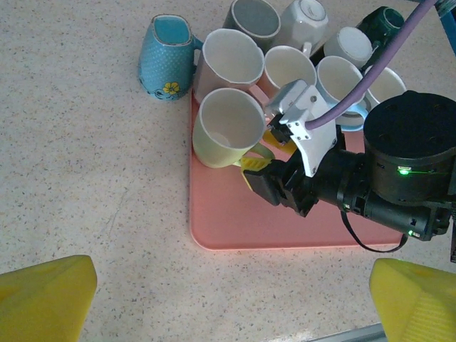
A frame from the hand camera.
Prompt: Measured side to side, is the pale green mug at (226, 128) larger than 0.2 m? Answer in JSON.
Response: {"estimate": false}

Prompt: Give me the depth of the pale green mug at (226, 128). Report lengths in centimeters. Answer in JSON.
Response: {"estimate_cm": 35.7}

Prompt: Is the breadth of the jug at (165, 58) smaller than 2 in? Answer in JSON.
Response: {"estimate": false}

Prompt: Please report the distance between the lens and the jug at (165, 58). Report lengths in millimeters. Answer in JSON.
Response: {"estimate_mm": 351}

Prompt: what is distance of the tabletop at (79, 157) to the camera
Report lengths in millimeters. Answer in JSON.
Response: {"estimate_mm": 367}

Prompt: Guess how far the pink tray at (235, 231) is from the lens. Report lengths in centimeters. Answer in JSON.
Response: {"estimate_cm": 39.4}

